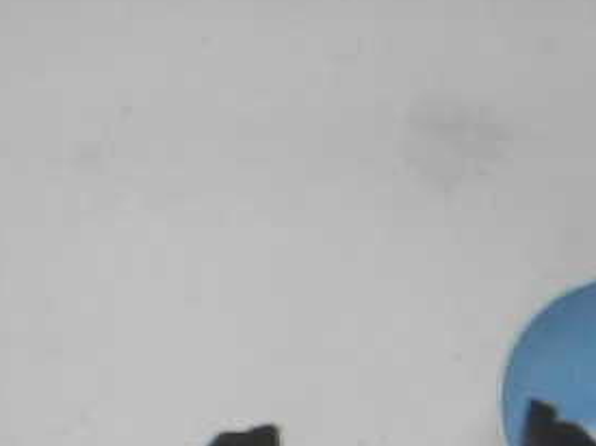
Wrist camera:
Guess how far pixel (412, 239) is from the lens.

15 inches.

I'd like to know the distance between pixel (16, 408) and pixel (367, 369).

4 inches.

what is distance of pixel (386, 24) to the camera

17 inches.

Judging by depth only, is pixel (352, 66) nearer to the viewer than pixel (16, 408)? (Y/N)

N.

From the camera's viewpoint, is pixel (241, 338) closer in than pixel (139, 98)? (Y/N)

Y.

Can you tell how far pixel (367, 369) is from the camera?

14 inches.

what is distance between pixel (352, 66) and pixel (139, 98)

3 inches.

